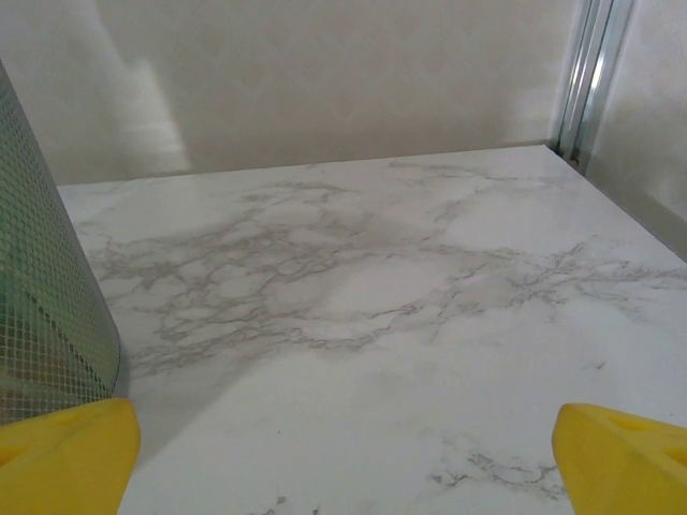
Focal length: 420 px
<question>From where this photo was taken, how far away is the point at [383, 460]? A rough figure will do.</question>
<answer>Its depth is about 0.19 m.</answer>
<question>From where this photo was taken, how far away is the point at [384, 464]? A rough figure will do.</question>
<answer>Its depth is about 0.19 m.</answer>
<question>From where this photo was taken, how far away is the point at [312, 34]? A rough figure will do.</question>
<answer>Its depth is about 0.41 m.</answer>
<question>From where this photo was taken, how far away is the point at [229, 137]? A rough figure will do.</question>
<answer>Its depth is about 0.47 m.</answer>
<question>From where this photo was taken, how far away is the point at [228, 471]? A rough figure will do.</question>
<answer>Its depth is about 0.19 m.</answer>
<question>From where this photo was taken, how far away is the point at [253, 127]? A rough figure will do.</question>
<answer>Its depth is about 0.46 m.</answer>
